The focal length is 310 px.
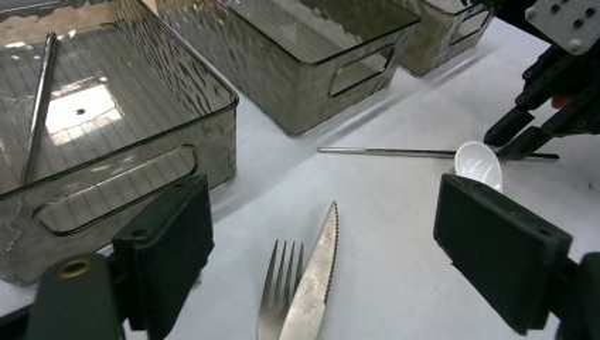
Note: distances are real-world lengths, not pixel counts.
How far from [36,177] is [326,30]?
1.075 ft

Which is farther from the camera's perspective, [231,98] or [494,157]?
[494,157]

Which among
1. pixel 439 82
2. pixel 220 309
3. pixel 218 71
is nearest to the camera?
pixel 220 309

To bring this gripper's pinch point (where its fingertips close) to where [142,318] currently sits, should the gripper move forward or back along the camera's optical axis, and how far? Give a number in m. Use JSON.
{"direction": "back", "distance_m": 0.048}

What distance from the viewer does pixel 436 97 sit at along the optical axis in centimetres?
34.5

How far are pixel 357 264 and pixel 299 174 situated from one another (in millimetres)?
83

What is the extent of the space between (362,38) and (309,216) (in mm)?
224

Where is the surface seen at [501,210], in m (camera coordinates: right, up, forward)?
(0.048, -0.010, 0.073)

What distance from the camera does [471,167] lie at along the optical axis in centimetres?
26.2

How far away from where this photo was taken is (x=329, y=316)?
0.190 meters

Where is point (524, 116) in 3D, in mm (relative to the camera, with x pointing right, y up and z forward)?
(204, 49, 277)

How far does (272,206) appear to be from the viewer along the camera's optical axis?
231 mm

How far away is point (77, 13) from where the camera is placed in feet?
1.037

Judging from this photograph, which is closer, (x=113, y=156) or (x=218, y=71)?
(x=113, y=156)

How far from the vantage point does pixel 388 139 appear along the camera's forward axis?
0.957 feet

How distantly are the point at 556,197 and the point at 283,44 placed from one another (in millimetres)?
317

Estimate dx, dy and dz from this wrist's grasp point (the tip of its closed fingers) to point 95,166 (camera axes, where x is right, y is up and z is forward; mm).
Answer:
(-107, 9, 32)

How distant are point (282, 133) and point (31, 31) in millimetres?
272

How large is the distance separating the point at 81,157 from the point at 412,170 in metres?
0.269

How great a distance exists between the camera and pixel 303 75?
222 millimetres

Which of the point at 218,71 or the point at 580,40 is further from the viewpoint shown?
the point at 218,71

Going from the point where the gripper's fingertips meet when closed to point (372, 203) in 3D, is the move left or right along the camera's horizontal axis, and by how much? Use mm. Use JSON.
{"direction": "right", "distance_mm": 49}

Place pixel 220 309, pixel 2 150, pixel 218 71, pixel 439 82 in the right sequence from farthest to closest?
pixel 439 82, pixel 218 71, pixel 2 150, pixel 220 309

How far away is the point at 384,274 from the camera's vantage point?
0.691ft

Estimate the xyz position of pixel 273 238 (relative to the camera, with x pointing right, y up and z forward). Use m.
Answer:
(-0.018, -0.048, 0.216)

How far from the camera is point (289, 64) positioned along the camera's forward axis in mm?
225

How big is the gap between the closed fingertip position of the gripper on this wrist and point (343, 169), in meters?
0.151
